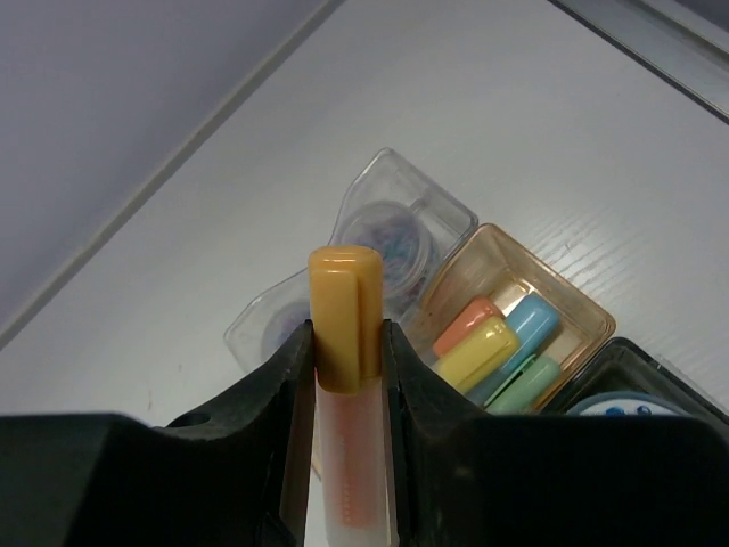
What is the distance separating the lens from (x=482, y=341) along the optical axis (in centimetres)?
24.9

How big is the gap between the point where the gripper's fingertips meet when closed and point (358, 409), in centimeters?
2.6

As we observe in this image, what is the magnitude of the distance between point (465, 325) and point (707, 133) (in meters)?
0.179

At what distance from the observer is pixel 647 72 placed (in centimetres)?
28.2

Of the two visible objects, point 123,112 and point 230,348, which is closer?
point 230,348

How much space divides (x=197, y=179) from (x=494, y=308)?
31.7 cm

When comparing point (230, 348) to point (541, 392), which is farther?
point (230, 348)

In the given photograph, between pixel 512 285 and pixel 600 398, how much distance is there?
94 millimetres

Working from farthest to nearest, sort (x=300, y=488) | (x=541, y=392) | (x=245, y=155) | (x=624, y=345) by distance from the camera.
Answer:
(x=245, y=155), (x=541, y=392), (x=624, y=345), (x=300, y=488)

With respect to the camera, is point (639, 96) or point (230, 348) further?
point (230, 348)

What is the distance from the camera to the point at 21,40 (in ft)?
1.105

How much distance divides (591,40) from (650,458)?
349 millimetres

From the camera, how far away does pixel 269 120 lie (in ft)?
1.355

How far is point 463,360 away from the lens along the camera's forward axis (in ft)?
0.823

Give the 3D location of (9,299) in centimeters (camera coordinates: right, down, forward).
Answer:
(-40.7, 2.5, 50.7)

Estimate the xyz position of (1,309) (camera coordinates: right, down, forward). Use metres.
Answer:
(-0.418, 0.037, 0.509)

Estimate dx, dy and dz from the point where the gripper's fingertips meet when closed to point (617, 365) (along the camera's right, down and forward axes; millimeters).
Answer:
(112, 18, 40)

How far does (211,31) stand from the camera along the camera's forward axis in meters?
0.401

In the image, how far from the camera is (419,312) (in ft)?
0.857

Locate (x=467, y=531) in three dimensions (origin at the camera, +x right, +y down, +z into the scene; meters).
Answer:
(0.010, 0.024, 0.043)

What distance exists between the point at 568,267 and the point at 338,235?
0.142 m

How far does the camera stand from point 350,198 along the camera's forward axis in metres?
0.282

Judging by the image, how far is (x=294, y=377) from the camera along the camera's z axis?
9.9 cm

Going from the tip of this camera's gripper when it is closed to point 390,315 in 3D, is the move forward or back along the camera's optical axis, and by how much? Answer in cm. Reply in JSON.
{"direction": "forward", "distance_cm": 11.7}

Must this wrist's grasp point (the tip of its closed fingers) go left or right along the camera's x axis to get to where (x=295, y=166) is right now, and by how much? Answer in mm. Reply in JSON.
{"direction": "left", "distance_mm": 56}

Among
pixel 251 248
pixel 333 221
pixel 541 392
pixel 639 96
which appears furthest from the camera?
pixel 251 248

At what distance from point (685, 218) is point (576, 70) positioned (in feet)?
0.403
